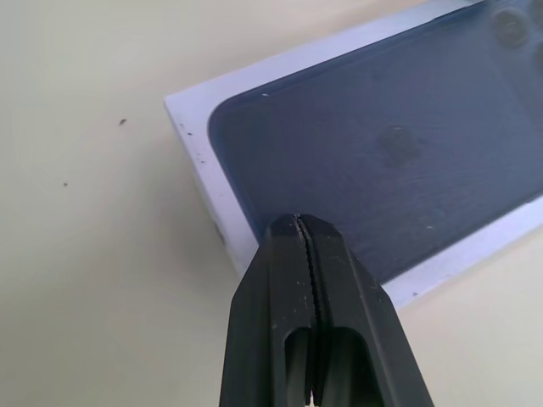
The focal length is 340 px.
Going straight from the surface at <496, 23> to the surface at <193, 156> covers 0.126m.
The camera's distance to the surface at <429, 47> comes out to 0.119m.
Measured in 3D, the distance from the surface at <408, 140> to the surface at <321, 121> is 0.030m.
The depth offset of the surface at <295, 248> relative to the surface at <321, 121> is -0.032m.
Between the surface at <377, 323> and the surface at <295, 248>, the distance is 0.023m.
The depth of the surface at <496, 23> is 0.127m.
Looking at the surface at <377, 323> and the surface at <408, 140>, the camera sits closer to the surface at <377, 323>.
